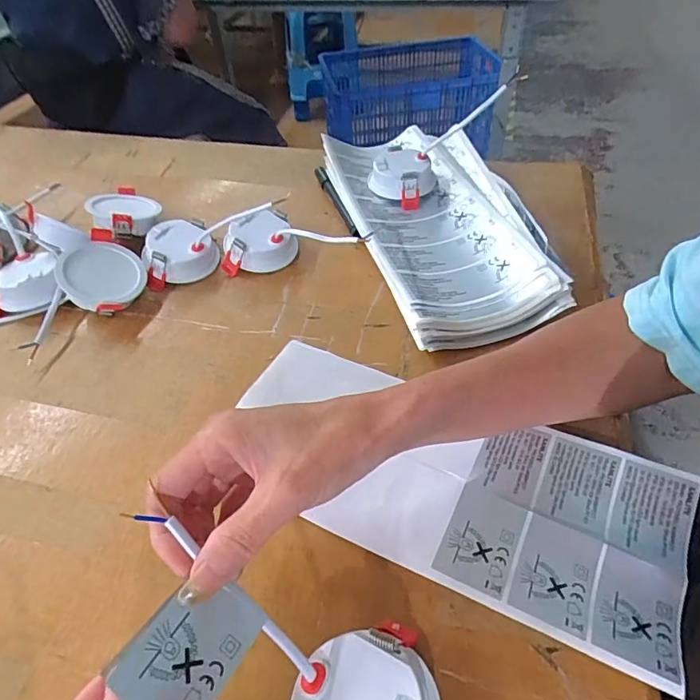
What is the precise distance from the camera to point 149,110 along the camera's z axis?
1.226 meters

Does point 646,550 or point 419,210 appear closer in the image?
point 646,550

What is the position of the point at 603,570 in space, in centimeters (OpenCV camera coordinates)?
(14.2, 12.3, 27.9)

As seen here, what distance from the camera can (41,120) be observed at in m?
1.186

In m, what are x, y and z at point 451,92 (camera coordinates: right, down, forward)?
(0.417, -1.055, 2.021)

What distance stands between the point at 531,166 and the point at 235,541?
21.24 inches

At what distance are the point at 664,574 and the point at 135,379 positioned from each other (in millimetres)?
379

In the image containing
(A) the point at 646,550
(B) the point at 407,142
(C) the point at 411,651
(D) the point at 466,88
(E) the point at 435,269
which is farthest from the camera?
(D) the point at 466,88

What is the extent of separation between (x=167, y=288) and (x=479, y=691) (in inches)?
15.68

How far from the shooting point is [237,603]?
0.733ft

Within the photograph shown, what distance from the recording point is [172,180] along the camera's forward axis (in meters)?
0.616

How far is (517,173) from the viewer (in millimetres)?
561

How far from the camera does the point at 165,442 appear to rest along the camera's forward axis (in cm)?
35.2

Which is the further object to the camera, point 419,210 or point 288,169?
point 288,169

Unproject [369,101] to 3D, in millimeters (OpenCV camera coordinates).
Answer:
(82, -1051, 2081)

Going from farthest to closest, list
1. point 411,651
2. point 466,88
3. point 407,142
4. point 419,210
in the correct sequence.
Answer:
1. point 466,88
2. point 407,142
3. point 419,210
4. point 411,651

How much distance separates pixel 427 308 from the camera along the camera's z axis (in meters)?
0.395

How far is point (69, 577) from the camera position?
295 millimetres

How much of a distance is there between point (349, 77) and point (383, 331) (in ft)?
7.894

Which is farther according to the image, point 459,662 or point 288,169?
point 288,169

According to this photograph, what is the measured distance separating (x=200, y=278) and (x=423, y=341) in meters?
0.230

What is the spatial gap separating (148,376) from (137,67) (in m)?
1.059

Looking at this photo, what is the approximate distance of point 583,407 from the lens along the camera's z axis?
0.317 metres
